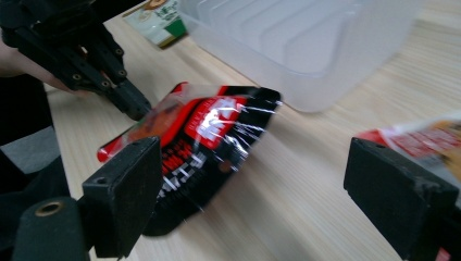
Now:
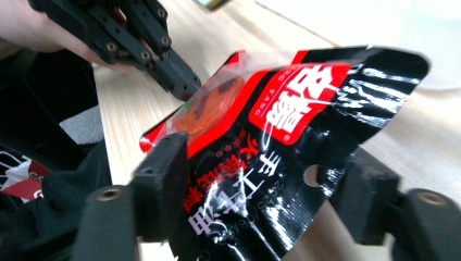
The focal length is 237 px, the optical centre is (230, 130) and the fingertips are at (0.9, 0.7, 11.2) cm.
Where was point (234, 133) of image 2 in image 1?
[175, 141]
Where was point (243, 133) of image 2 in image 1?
[181, 141]
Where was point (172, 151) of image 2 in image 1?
[136, 158]
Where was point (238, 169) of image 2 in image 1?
[177, 164]
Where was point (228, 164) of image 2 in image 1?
[170, 161]
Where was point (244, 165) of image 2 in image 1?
[181, 161]
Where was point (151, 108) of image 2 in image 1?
[107, 127]
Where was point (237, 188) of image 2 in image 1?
[176, 176]
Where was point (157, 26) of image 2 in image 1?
[115, 62]
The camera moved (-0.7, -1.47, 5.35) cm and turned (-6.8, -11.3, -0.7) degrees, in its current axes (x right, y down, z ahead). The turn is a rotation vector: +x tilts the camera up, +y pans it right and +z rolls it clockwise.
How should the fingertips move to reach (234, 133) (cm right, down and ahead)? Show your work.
In image 1: (175, 141)
Lens distortion: small
Without the rotation = (175, 141) rotated by (6.8, 11.3, 0.7) degrees = (223, 112)
Disparity in y = 112 - 133 = -21 px
Pixels from centre = 112 - 130 = -18 px
Depth = (focal length × move down - pixels from centre × move ahead) / disparity = (237 × (-1.47) - (-18) × 5.35) / (-21) = (-348.39 - (-96.3)) / (-21) = -252.09 / (-21) = 12.0 cm
Right of the camera = (x - centre x) × depth / focal length = (234 - 230) × 12.0 / 237 = 0.2 cm
Down from the camera = (y - centre y) × depth / focal length = (133 - 130) × 12.0 / 237 = 0.2 cm
Offset = (right, down, depth) - fingertips = (0.2, 0.2, 12.0) - (0.9, 0.7, 11.2) = (-0.7, -0.5, 0.8) cm
Would closing now pinch that exact spot? maybe
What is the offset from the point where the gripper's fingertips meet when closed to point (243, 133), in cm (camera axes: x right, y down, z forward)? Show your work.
In image 1: (181, 141)
Lens distortion: small
Without the rotation = (181, 141) rotated by (6.8, 11.3, 0.7) degrees = (228, 113)
Disparity in y = 113 - 133 = -20 px
Pixels from centre = 113 - 130 = -17 px
Depth = (focal length × move down - pixels from centre × move ahead) / disparity = (237 × (-1.47) - (-17) × 5.35) / (-20) = (-348.39 - (-90.95)) / (-20) = -257.44 / (-20) = 12.9 cm
Right of the camera = (x - centre x) × depth / focal length = (243 - 230) × 12.9 / 237 = 0.7 cm
Down from the camera = (y - centre y) × depth / focal length = (133 - 130) × 12.9 / 237 = 0.2 cm
Offset = (right, down, depth) - fingertips = (0.7, 0.2, 12.9) - (0.9, 0.7, 11.2) = (-0.2, -0.5, 1.7) cm
Would closing now pinch that exact spot? no
